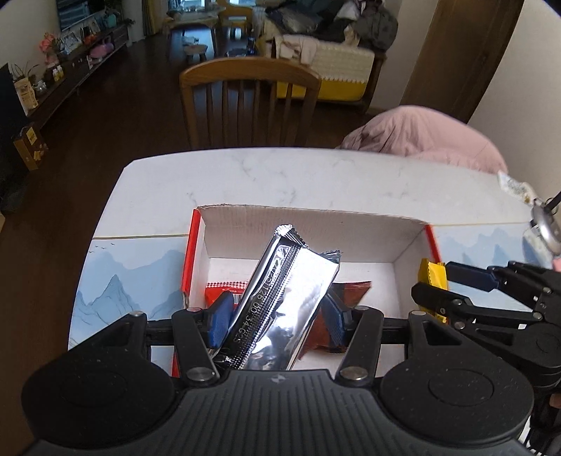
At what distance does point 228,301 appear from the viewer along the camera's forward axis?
13.6 centimetres

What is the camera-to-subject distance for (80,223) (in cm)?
116.9

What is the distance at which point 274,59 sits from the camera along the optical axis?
697 mm

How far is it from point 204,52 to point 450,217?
9.563ft

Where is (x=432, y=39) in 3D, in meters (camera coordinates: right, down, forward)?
(1.229, -1.535, 1.366)

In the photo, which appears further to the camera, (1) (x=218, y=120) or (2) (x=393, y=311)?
(1) (x=218, y=120)

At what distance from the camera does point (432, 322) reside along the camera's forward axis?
0.083m

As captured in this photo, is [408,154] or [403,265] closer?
[403,265]

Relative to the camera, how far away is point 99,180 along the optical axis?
4.399 feet

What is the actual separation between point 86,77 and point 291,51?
7.560 feet

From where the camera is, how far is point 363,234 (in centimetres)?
31.0

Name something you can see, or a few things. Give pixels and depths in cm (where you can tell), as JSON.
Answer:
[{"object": "open cardboard box", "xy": [316, 212], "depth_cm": 27.9}, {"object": "marble table", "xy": [245, 175], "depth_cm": 44.2}, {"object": "long silver foil packet", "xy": [290, 280], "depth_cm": 14.3}, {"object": "wooden chair", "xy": [248, 101]}, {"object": "placemat", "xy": [130, 266], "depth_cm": 33.1}, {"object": "small wrapper", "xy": [515, 185]}]

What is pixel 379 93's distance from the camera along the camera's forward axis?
1.848 meters

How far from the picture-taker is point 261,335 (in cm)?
13.1

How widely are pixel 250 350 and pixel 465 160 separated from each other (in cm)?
81.0

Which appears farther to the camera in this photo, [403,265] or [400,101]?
[400,101]

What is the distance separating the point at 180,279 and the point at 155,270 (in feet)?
0.130

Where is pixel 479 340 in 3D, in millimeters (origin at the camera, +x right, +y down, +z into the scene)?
(110, 58, 102)
